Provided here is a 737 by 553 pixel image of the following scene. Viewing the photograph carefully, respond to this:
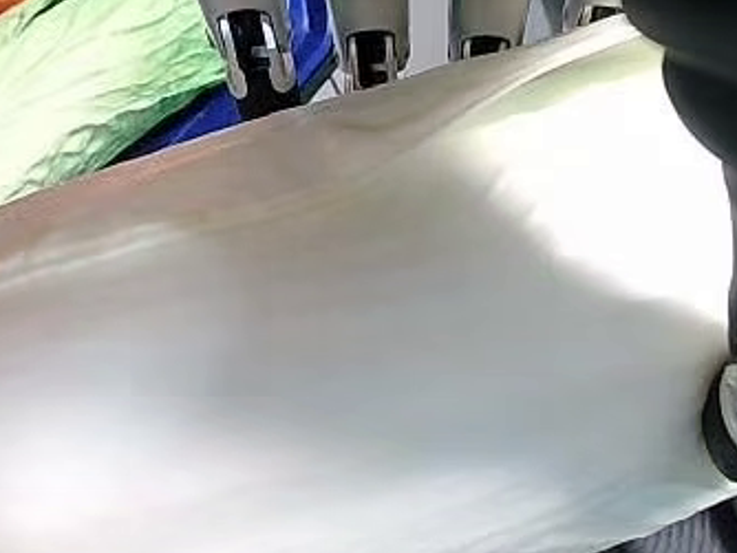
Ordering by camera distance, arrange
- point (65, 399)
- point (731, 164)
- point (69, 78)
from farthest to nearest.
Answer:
point (69, 78) → point (65, 399) → point (731, 164)

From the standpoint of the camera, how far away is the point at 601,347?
9.9cm

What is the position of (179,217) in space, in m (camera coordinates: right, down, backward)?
(-0.027, -0.009, -0.104)

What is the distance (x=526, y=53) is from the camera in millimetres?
114

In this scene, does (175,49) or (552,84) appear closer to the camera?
(552,84)

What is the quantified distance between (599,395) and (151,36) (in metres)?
0.274

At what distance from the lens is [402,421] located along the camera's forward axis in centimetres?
9.5

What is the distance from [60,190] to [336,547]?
71 mm

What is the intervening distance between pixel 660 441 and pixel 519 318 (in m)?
0.028

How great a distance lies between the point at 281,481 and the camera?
95mm

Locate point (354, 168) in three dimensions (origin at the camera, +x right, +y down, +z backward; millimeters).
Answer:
(-2, -16, -104)

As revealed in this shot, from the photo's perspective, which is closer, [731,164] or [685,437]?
[731,164]

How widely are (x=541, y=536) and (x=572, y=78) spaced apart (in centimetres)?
7.0

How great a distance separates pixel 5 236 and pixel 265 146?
4.0cm

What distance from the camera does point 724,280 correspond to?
99 millimetres

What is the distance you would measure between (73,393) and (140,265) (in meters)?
0.019

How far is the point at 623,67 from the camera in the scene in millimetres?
109

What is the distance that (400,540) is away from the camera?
0.317 feet

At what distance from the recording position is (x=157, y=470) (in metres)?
0.094

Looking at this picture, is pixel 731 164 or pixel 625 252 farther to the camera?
pixel 625 252

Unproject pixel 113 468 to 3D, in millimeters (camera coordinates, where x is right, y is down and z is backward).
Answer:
(-32, 25, -93)

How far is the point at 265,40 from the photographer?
135 millimetres

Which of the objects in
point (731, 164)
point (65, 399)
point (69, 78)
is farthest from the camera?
point (69, 78)
